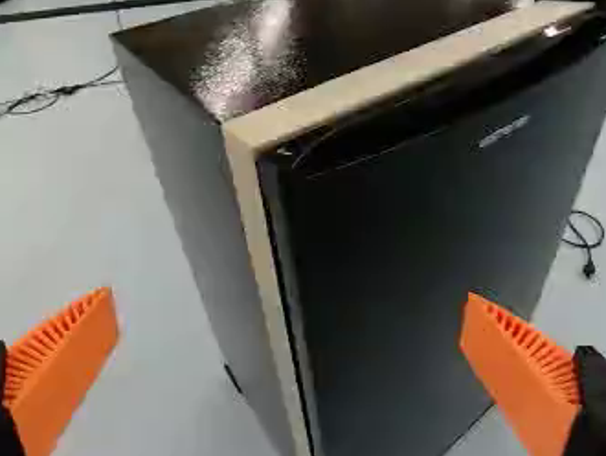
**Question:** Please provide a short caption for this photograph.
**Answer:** Compact dark refrigerator before an orange-fingered gripper

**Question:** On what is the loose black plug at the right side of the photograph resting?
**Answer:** The plug is resting on the floor.

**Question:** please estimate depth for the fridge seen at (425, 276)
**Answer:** 463 mm

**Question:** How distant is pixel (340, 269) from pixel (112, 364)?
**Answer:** 922 mm

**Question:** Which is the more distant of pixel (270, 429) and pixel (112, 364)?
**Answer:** pixel (112, 364)

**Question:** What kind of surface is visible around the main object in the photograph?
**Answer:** The surface is a plain, pale floor.

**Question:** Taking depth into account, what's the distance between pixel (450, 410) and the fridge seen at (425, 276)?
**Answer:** 415 mm

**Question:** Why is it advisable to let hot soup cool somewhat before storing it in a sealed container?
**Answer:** Trapped steam would form condensation and keep the soup warm for longer, which may encourage spoilage.

